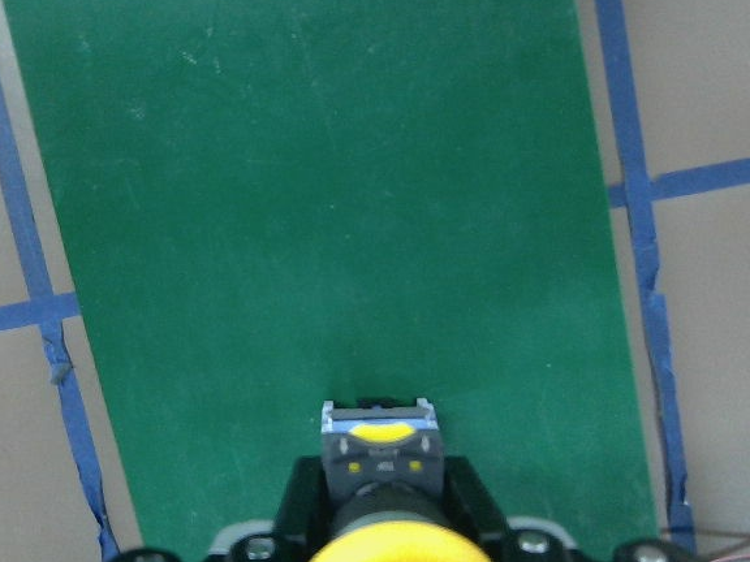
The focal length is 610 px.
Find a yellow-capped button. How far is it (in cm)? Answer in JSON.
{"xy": [378, 433], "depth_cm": 14.6}
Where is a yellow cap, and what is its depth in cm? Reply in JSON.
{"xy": [387, 553], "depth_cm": 10.8}
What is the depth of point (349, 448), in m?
0.14
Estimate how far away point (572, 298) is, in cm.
16.9
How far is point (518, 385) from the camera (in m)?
0.17
